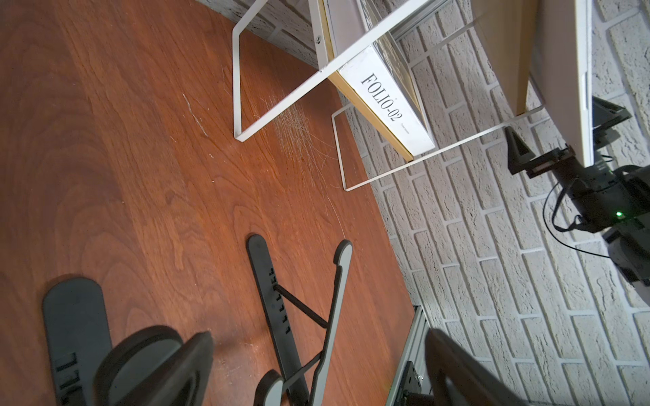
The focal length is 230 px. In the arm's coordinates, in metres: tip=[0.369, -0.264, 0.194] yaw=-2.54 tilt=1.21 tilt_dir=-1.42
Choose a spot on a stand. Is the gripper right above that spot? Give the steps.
Stand: pixel (274, 384)
Going straight down, the gripper lands at: (161, 347)
Error right in the picture ≈ 0.058 m
Error up in the picture ≈ -0.024 m
Picture right, in the arm's axes = (cos(yaw), sin(yaw)) = (cos(-2.54), sin(-2.54)) = (-0.824, -0.566)
Picture up, in the arm's axes = (-sin(yaw), cos(yaw)) = (0.566, -0.824)
Move = error right × picture right + error up × picture up = 0.058 × (-0.824, -0.566) + (-0.024) × (0.566, -0.824) = (-0.061, -0.013) m
New position = tip + move = (0.369, -0.264) + (-0.061, -0.013) = (0.308, -0.277) m
Length of the move = √((-0.061)² + (-0.013)²) = 0.062 m
Lined up (within 0.02 m)? 0.062 ≥ 0.02, so no
